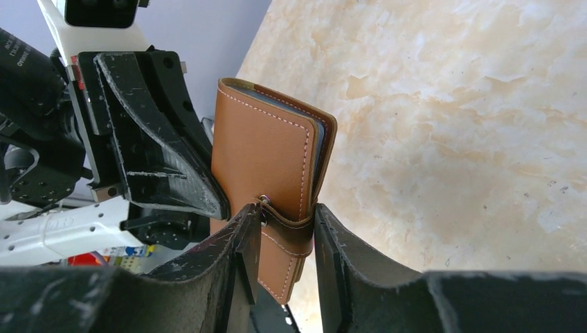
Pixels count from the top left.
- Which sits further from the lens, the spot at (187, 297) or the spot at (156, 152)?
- I think the spot at (156, 152).
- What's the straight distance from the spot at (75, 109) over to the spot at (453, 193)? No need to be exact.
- Around 27 cm.
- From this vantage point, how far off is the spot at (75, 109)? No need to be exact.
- The camera is 19 cm from the spot at (75, 109).
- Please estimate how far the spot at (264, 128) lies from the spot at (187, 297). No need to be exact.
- I'd say 10 cm.
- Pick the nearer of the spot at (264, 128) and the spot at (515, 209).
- The spot at (264, 128) sits closer.
